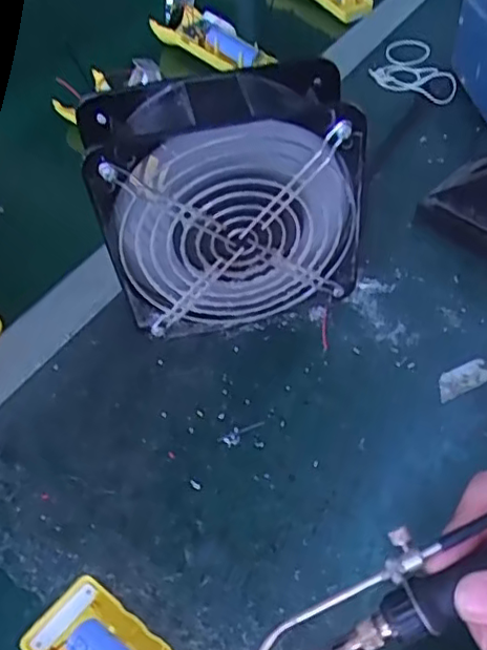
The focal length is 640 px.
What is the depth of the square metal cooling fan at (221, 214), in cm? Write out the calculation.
Edge pixels: (82, 177), (363, 177)
Real size ≈ 16.9 cm
Size in the image = 363 − 82 = 281 px
Depth = focal length × real size ÷ size in the image = 640 × 16.9 ÷ 281 = 38.5 cm
